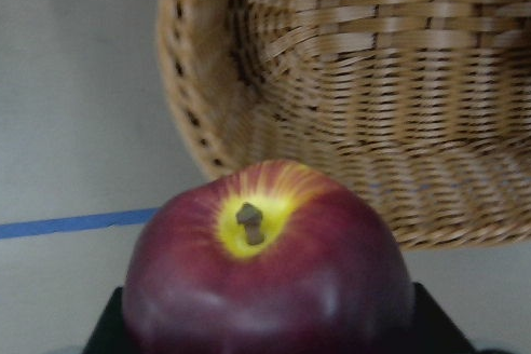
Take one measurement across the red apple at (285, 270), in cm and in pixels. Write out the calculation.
True size ≈ 6.8 cm
Edges: (128, 270), (406, 270)
Size in pixels = 406 - 128 = 278 px
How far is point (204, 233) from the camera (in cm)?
12.1
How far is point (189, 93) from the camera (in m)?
0.236
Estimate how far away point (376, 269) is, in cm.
11.6
